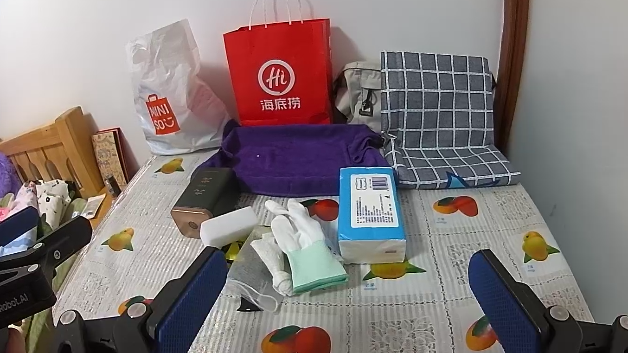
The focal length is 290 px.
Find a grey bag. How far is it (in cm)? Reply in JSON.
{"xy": [359, 81], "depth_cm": 63.2}
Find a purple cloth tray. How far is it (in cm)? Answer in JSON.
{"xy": [284, 159], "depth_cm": 60.8}
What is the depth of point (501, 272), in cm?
8.4
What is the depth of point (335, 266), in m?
0.343
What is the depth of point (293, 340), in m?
0.293
